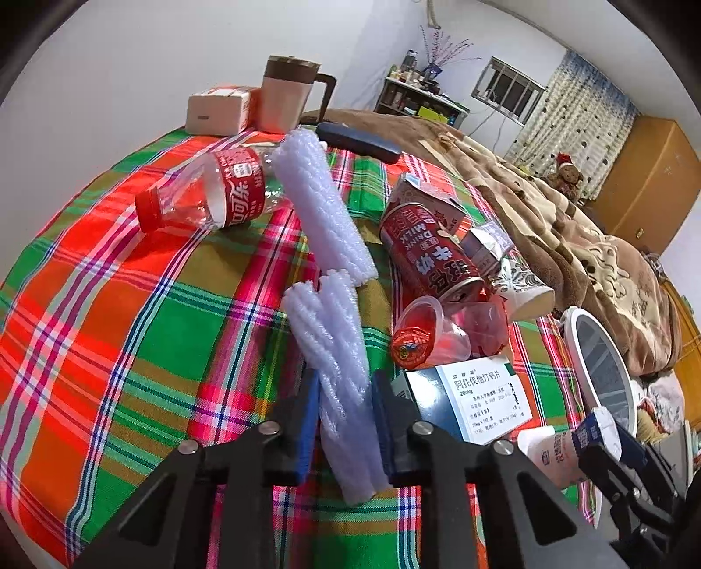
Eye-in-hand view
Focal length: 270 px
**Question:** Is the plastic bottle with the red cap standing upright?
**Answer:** No, the bottle is lying on its side.

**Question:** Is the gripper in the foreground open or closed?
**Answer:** Partly open, around the white foam

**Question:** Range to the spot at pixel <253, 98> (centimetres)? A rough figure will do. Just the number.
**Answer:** 31

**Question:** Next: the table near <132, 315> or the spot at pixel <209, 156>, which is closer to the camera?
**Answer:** table near <132, 315>

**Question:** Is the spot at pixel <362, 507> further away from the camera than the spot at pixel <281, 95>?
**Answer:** Nope.

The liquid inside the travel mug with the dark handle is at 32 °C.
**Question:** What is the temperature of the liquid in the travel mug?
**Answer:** 32 °C

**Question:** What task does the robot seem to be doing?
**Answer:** Picking up white foam packing material

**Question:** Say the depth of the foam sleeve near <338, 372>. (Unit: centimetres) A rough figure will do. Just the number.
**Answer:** 12

